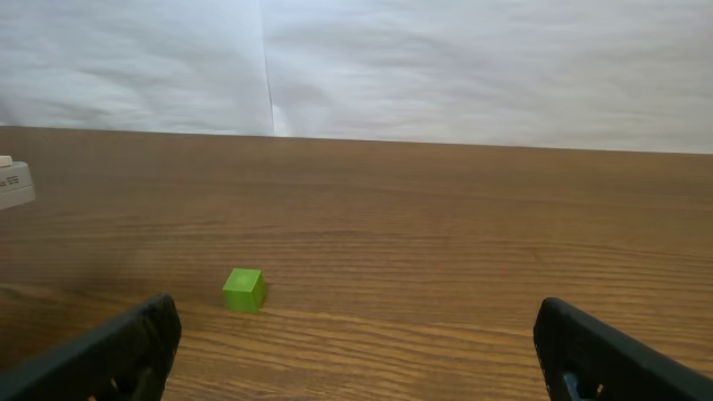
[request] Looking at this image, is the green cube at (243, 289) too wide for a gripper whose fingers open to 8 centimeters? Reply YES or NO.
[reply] NO
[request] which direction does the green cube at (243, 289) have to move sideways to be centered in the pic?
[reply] right
